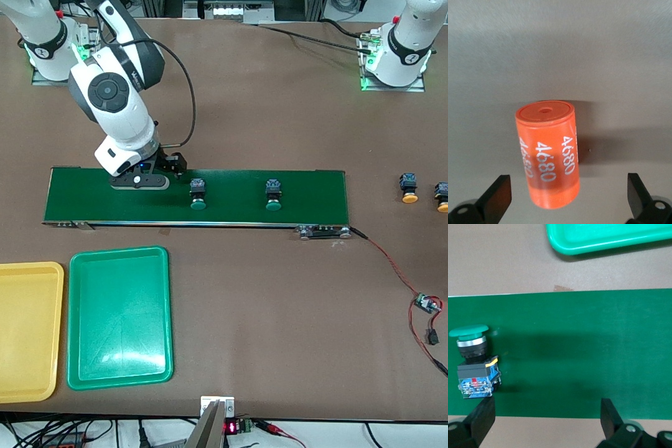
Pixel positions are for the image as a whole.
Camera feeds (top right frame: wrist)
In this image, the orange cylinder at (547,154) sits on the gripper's left.
